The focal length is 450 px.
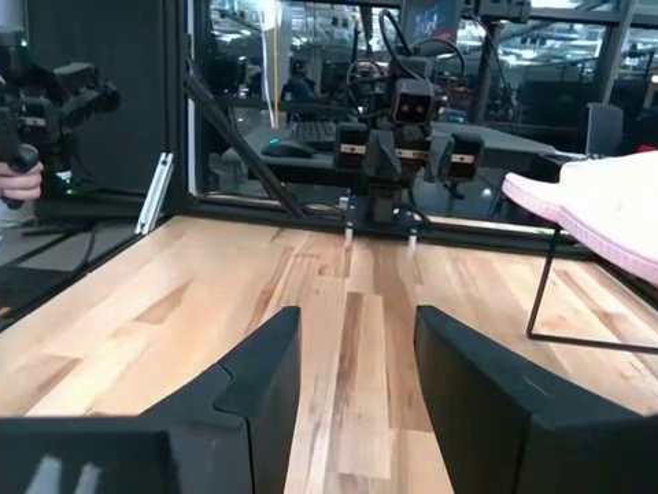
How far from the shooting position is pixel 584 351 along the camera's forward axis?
47.3cm

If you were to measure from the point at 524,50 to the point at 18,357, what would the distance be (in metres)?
3.640

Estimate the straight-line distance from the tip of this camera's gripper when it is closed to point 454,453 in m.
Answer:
0.036

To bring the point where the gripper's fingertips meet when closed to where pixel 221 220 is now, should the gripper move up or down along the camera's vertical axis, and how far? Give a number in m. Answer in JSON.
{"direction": "up", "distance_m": 0.066}

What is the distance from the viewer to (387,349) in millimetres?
442

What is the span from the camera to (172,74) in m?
0.704

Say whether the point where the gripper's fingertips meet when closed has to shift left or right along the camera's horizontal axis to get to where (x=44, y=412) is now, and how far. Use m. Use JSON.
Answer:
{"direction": "left", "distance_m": 0.217}

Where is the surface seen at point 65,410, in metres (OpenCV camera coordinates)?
(-0.195, 0.121, 0.320)

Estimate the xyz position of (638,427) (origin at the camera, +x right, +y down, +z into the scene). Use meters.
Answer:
(0.029, 0.017, 0.042)

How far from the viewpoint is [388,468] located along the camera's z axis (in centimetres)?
30.1

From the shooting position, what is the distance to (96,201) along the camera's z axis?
785 mm

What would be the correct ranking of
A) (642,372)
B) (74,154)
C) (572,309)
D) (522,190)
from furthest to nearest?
(74,154) > (572,309) > (642,372) > (522,190)

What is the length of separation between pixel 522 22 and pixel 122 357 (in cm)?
138.1

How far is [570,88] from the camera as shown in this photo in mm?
3258

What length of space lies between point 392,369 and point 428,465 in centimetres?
11.1

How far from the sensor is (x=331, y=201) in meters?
0.973

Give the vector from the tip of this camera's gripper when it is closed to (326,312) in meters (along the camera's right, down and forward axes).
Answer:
(-0.011, 0.055, 0.391)

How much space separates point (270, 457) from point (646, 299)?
71.5 cm

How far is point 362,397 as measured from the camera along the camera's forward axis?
369mm

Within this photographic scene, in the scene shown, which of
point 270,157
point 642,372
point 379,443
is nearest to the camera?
point 379,443

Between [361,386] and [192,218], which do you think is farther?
[192,218]

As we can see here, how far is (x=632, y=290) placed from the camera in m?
0.649

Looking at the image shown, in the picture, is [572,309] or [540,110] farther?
[540,110]

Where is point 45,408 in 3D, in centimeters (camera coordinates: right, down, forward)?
(-20.9, 11.9, 31.9)

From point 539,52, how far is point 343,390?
3560mm

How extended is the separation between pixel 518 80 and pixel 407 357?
341.7cm

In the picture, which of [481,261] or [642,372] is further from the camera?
[481,261]
